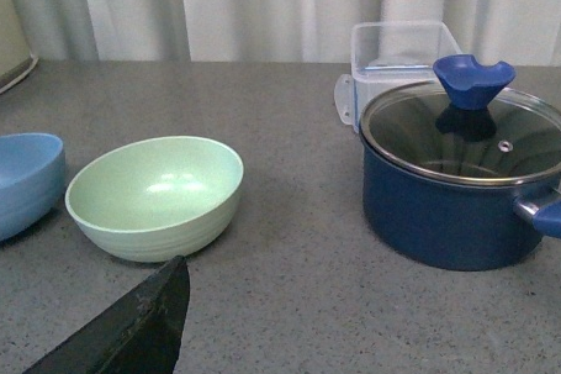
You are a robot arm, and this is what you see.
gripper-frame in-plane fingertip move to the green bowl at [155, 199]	6.8 inches left, 7.0 inches down.
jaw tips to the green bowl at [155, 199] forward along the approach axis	11.1 inches.
